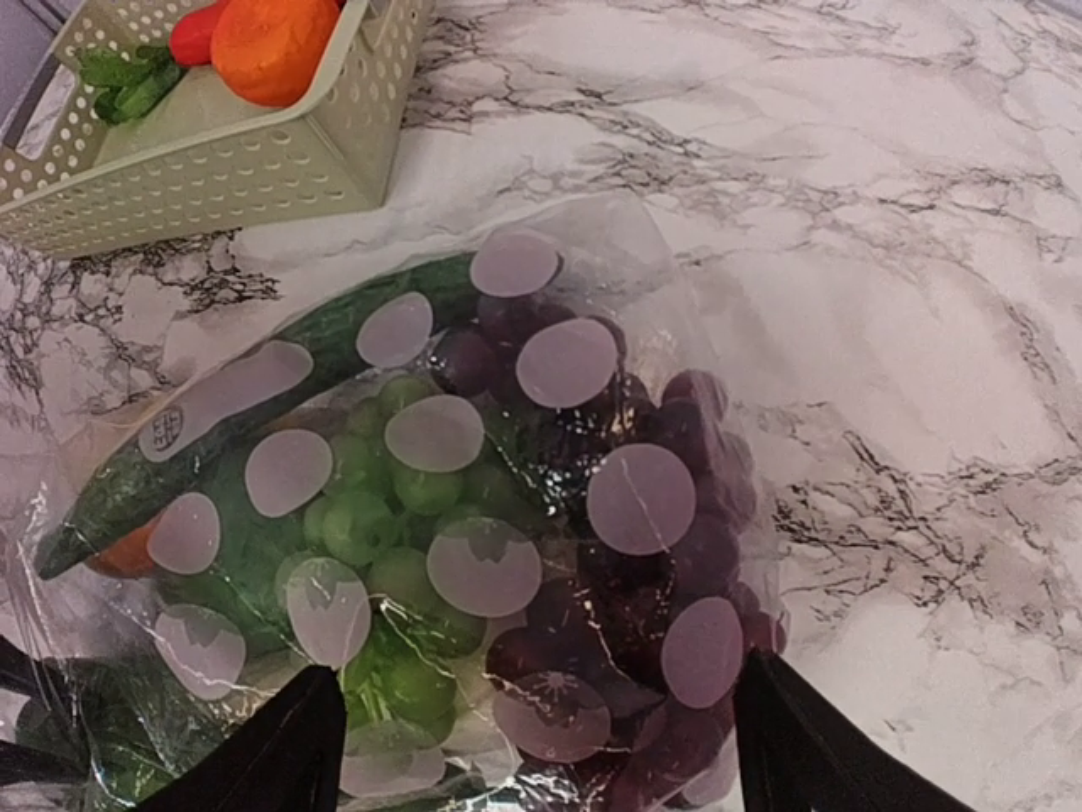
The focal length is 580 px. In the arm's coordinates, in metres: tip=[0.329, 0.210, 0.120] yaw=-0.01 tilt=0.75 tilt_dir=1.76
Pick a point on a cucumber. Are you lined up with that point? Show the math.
Cucumber: at (129, 489)
Where the gripper would land if lowered vertically: (567, 656)
Error right in the image ≈ -0.142 m
Error up in the image ≈ 0.040 m
Image right, in the arm's axes = (cos(yaw), sin(yaw)) = (cos(-0.01), sin(-0.01)) = (1.000, -0.010)
Image up, in the arm's axes = (-sin(yaw), cos(yaw)) = (0.010, 1.000)
Move = error right · image right + error up · image up = -0.142 · (1.000, -0.010) + 0.040 · (0.010, 1.000) = (-0.142, 0.041) m
Target = tip + move = (0.329, 0.210) + (-0.142, 0.041) = (0.187, 0.251) m
Length of the move = √((-0.142)² + 0.041²) = 0.148 m
Lined up (within 0.02 m)? 0.148 ≥ 0.02, so no
